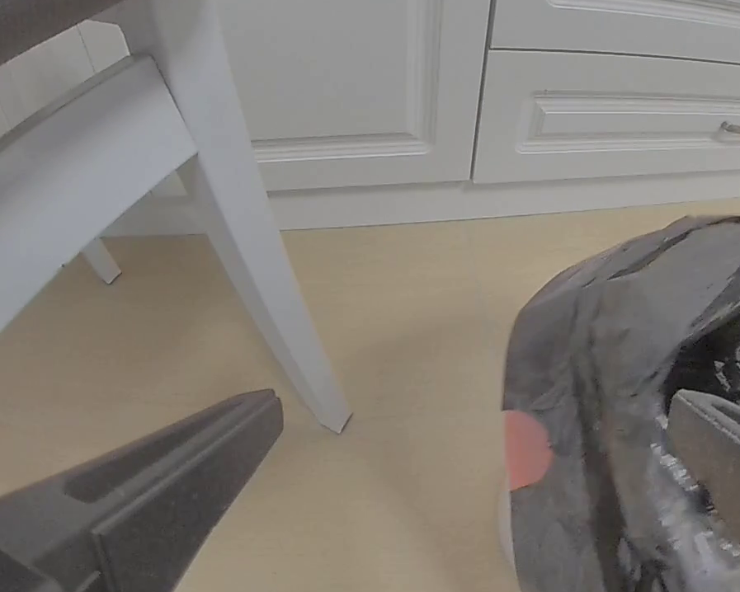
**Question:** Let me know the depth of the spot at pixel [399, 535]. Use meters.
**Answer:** 0.385

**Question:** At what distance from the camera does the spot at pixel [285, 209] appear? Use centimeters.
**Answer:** 55.0

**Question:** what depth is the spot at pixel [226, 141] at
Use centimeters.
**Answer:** 16.0

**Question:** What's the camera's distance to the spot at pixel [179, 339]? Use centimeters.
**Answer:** 51.7

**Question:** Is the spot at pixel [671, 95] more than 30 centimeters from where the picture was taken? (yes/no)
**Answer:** yes

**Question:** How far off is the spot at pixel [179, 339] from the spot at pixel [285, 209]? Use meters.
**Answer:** 0.206

